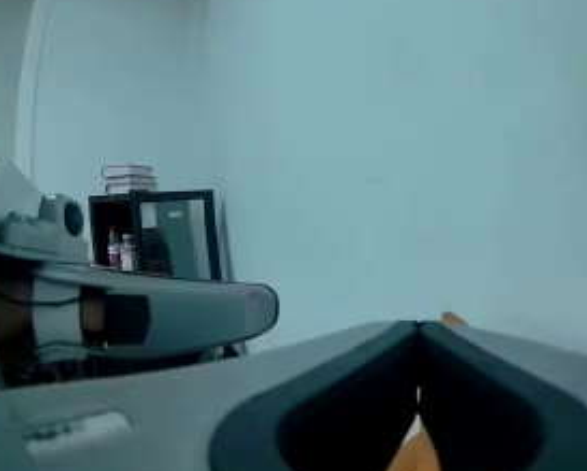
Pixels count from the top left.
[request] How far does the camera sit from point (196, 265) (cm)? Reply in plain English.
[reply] 172.8 centimeters or so.
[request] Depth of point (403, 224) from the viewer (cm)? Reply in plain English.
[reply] I'd estimate 62.1 centimeters.
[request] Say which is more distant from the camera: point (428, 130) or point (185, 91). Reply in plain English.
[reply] Probably point (185, 91).
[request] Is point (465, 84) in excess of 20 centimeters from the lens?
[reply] yes
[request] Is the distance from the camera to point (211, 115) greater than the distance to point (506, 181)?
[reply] yes
